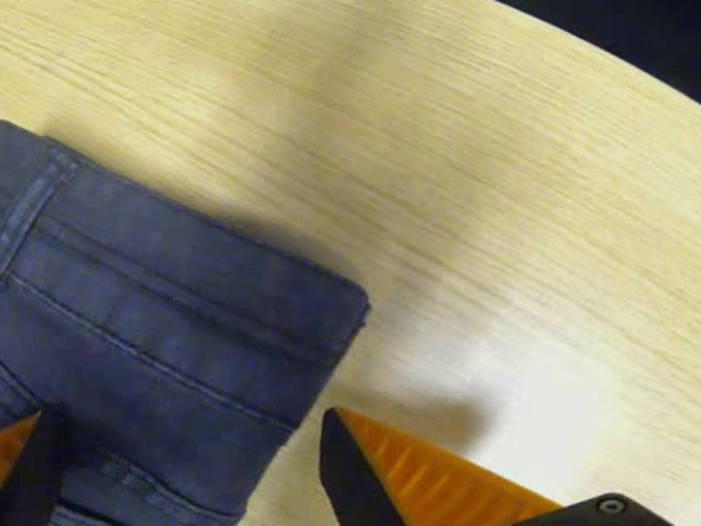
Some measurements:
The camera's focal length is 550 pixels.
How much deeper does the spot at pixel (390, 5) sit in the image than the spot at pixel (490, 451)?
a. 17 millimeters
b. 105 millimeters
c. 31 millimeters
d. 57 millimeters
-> c
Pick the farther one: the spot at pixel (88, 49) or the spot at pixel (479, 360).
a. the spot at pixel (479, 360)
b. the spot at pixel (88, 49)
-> b
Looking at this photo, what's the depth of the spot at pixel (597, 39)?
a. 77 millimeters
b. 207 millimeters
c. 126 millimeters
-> b
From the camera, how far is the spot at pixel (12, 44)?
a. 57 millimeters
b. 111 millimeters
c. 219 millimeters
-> c
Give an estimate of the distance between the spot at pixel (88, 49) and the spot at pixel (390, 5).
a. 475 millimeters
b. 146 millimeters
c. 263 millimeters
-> b
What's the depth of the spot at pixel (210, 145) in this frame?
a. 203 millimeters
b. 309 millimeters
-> a
